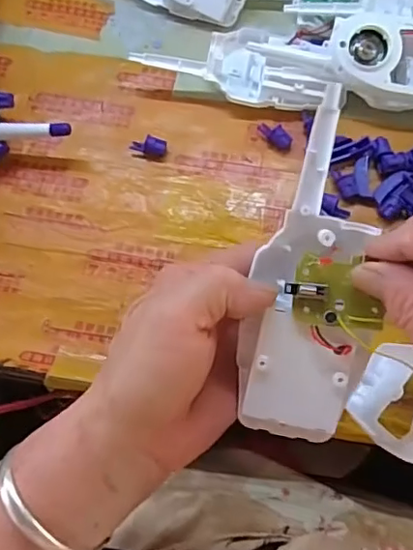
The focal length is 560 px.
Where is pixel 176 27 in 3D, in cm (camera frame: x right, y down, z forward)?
(-2.5, -20.7, 45.7)

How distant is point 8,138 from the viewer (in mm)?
425

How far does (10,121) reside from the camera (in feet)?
1.417

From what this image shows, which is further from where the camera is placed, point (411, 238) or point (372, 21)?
point (372, 21)

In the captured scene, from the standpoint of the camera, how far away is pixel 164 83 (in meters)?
0.444

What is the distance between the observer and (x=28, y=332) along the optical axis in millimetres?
390

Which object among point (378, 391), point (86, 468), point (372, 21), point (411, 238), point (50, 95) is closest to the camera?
point (411, 238)

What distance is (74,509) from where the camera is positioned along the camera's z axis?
251mm

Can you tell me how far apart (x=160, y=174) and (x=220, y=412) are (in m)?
0.208

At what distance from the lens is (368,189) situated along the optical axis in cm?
40.0

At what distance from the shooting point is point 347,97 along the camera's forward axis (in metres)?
0.418

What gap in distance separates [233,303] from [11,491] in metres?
0.128

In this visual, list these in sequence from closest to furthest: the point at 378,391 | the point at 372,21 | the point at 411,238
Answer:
the point at 411,238
the point at 378,391
the point at 372,21

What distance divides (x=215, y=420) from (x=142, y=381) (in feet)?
0.186

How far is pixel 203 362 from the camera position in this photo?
9.69 inches

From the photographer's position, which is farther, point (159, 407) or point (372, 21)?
point (372, 21)

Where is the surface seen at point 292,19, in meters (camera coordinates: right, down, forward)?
(0.071, -0.209, 0.445)

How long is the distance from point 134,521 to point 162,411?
0.459 ft

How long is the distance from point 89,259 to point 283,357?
0.191m

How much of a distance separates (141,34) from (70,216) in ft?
0.553

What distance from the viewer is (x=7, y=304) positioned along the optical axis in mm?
398

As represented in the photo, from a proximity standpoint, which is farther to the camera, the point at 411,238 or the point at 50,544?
the point at 50,544

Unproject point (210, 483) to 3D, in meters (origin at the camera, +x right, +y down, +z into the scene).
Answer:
(0.003, 0.141, 0.383)
